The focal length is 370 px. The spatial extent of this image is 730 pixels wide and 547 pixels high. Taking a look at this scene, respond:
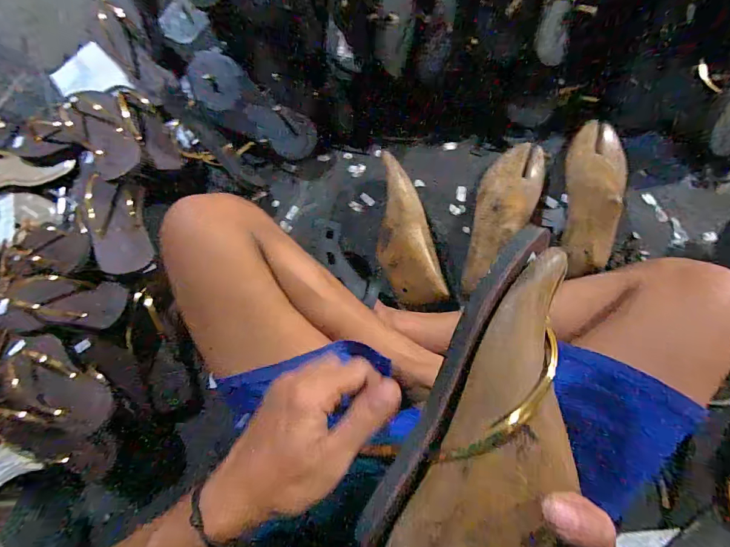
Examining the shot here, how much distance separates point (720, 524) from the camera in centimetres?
49.4

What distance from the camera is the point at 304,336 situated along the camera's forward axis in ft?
1.44

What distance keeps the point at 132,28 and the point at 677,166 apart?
3.001ft

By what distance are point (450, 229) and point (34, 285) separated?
64.0cm

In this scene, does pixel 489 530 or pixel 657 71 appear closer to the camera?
pixel 489 530

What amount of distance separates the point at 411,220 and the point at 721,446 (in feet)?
1.66

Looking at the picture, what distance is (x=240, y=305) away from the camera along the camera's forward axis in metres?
0.41

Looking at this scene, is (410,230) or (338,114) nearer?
(410,230)

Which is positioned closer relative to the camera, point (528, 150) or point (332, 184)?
point (528, 150)

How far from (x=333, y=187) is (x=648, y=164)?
0.47 metres

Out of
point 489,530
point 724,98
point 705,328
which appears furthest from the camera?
point 724,98

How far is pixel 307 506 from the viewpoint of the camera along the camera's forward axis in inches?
9.07

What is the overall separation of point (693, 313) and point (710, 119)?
0.31m

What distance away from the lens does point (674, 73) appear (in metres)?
0.51

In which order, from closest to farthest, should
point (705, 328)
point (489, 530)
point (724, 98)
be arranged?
point (489, 530)
point (705, 328)
point (724, 98)

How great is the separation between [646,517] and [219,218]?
66.1 cm

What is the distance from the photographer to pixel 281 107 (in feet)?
1.97

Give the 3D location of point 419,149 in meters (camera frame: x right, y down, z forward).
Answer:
(0.087, -0.198, 0.597)

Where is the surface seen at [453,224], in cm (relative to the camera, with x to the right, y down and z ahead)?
(14.0, -7.9, 59.7)

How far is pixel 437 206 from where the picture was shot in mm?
600

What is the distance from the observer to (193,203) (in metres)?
0.39

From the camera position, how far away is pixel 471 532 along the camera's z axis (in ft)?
0.72

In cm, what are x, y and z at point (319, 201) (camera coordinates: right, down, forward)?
(-7.6, -11.9, 62.2)
